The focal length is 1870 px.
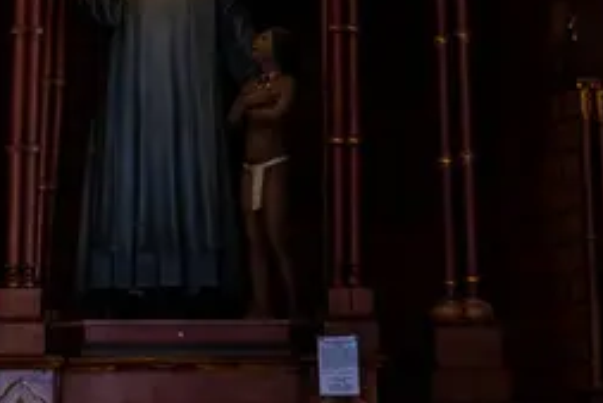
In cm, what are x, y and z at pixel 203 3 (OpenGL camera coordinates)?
(-27, 54, -508)

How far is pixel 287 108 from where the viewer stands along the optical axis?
5015 millimetres

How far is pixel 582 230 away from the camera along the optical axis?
15.9 ft

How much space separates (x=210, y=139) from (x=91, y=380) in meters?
0.81

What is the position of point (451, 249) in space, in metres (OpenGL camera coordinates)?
(0.38, -0.12, -4.77)

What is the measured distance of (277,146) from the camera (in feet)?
16.4

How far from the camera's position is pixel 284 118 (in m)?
5.05

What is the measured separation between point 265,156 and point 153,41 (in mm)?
433

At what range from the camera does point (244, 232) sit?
5.06 metres

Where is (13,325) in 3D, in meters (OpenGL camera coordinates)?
(-0.70, -0.30, -4.52)

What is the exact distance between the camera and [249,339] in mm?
4713

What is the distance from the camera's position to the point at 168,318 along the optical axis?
16.0 ft

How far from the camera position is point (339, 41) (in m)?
4.82

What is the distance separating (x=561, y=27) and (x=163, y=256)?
4.30ft

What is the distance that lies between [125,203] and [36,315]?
51cm

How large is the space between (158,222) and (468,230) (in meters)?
0.82

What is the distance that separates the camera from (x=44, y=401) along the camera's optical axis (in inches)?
176

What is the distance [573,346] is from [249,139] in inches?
42.9
